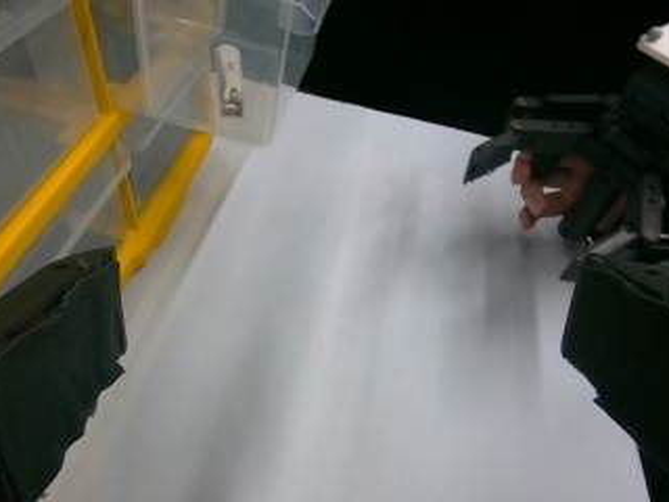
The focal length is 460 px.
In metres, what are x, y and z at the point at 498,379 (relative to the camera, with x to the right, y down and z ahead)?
(0.112, 0.088, 0.320)

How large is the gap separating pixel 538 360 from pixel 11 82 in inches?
13.79

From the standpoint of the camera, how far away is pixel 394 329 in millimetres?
330

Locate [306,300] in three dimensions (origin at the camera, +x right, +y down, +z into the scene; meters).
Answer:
(-0.021, 0.036, 0.332)

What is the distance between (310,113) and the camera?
0.477 metres

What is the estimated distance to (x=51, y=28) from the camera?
182mm

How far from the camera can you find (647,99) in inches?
11.01

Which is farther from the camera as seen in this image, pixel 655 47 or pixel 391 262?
pixel 391 262

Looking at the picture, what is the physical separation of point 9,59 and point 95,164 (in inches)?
2.67

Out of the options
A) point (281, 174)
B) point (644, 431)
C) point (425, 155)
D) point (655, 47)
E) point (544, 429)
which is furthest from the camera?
point (425, 155)

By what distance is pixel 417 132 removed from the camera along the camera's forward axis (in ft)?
1.595

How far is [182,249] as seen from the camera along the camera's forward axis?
34.0 centimetres

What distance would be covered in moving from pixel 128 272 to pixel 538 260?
329 mm

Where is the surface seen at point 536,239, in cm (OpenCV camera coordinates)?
(17.7, -1.0, 41.5)

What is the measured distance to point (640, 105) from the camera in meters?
0.285

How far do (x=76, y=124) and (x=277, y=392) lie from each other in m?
0.190

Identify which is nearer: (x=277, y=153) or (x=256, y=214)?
(x=256, y=214)

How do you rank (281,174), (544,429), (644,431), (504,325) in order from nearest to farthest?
1. (644,431)
2. (544,429)
3. (504,325)
4. (281,174)

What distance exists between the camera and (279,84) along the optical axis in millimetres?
217

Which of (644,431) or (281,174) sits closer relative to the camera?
(644,431)

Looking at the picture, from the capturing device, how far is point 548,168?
33.3 cm

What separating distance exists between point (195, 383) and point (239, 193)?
17.3 centimetres

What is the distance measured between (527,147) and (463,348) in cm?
14.4
